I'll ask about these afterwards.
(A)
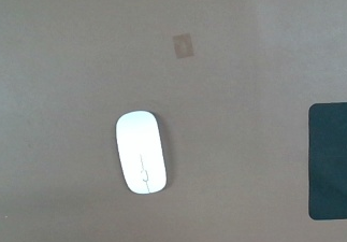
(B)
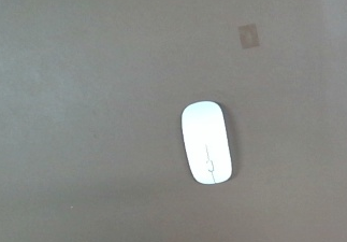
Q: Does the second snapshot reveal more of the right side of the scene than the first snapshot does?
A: No
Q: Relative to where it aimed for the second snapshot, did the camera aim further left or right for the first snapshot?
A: Right
